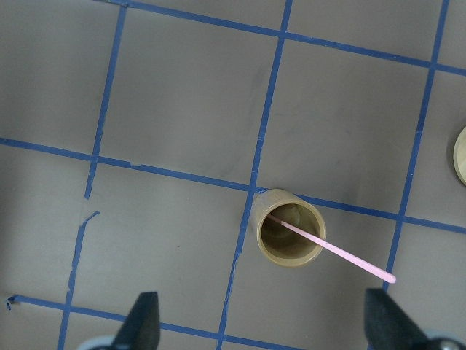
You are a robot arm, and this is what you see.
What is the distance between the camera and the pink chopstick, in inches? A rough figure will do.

14

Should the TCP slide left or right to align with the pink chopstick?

right

